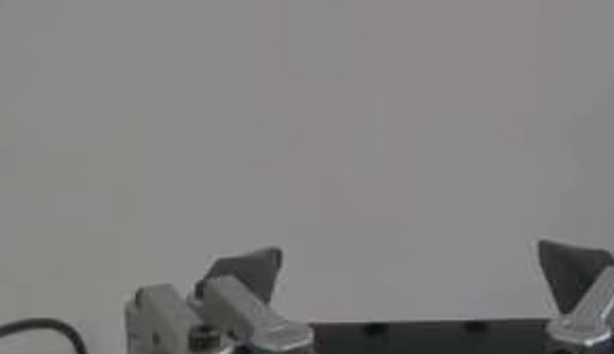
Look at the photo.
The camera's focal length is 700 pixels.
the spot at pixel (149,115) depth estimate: 593 millimetres
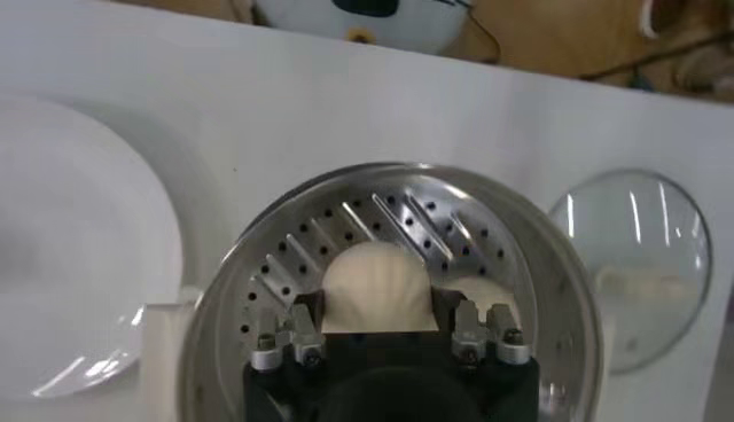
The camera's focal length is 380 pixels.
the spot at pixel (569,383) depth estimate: 308 millimetres
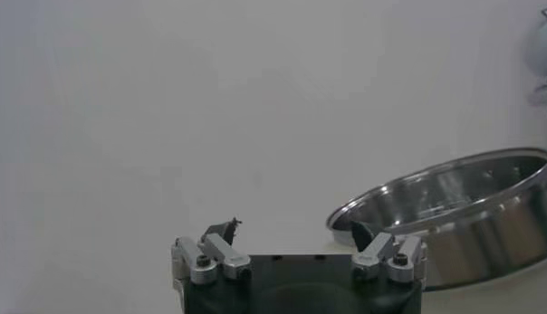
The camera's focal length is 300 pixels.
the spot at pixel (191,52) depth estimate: 703 millimetres
